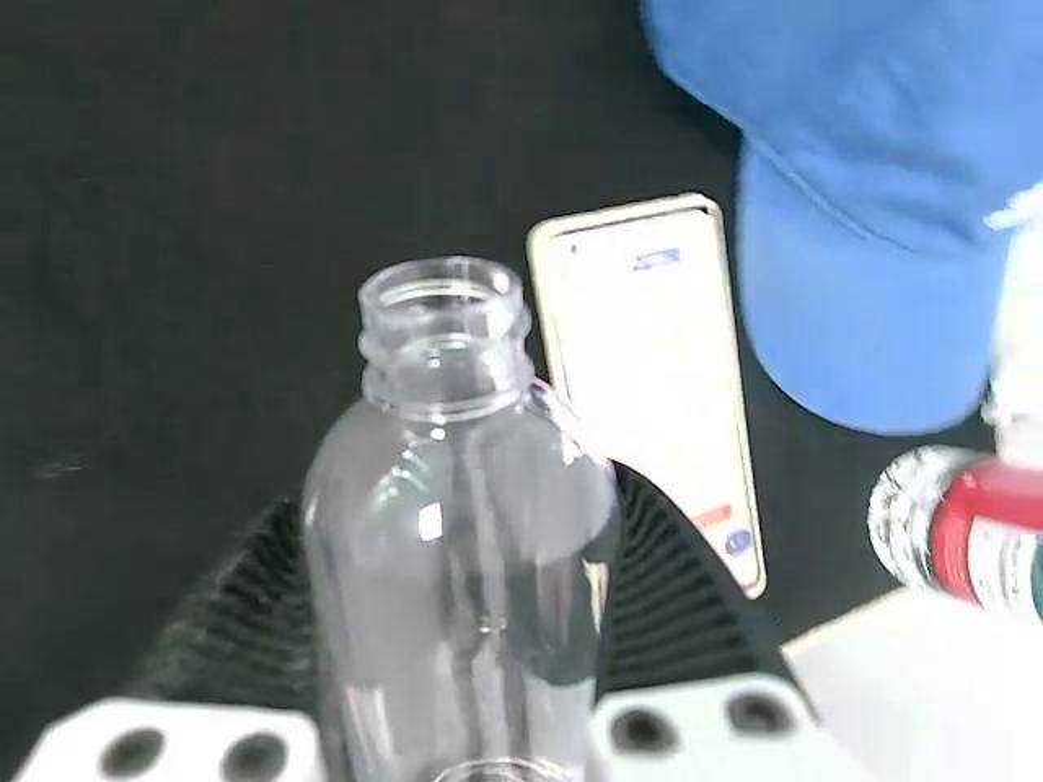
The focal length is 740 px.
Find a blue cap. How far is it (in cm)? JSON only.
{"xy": [888, 114], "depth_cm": 23.0}
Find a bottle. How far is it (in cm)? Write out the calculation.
Position in the image: (954, 512)
Endpoints: (946, 591), (985, 455)
Size in pixels = sqrt((985 - 946)^2 + (591 - 455)^2) = 141 px
Physical size: about 6.0 cm
Distance from the camera = focal length * physical size / size in pixels = 740 * 6.0 / 141 = 31.5 cm
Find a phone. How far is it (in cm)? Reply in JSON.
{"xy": [631, 285], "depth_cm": 26.6}
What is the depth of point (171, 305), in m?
0.219
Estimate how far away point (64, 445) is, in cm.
21.2
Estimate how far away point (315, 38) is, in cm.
22.4
